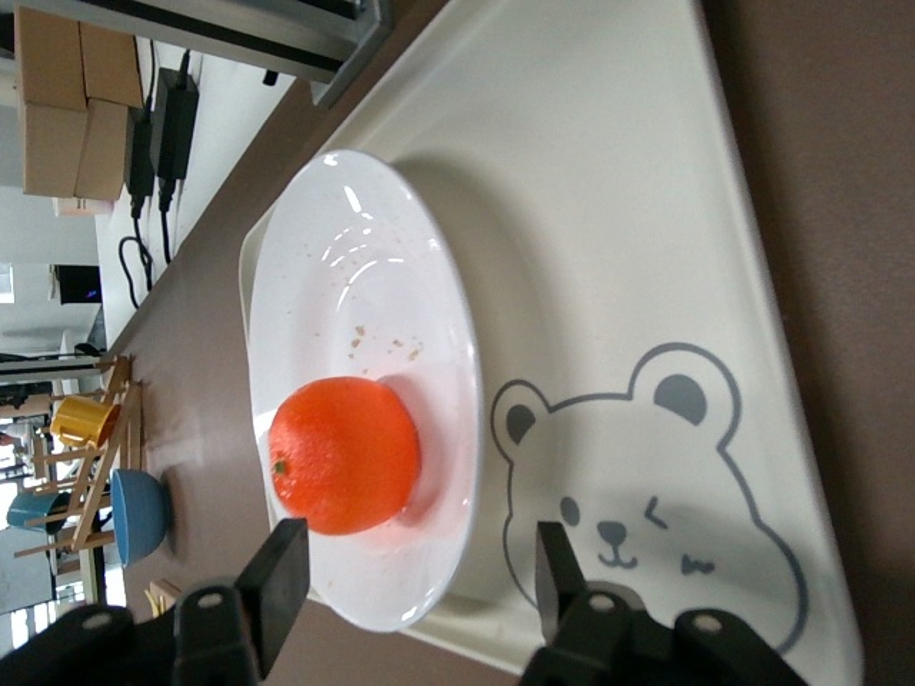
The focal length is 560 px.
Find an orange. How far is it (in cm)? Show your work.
Pixel: (345, 443)
Edge pixels: (337, 377), (352, 532)
Size in the image = sqrt((352 - 337)^2 + (532 - 377)^2) = 156 px
Real size: about 7.2 cm
Distance from the camera = focal length * real size / size in the image = 560 * 7.2 / 156 = 25.8 cm
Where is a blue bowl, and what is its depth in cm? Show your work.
Pixel: (140, 508)
Edge pixels: (136, 470), (145, 555)
Size in the image = sqrt((145 - 136)^2 + (555 - 470)^2) = 85 px
Real size: about 11.5 cm
Distance from the camera = focal length * real size / size in the image = 560 * 11.5 / 85 = 75.8 cm
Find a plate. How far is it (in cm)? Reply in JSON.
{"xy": [358, 296], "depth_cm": 31.9}
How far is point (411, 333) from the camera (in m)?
0.280
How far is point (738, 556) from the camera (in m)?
0.158
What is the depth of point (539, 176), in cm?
21.0
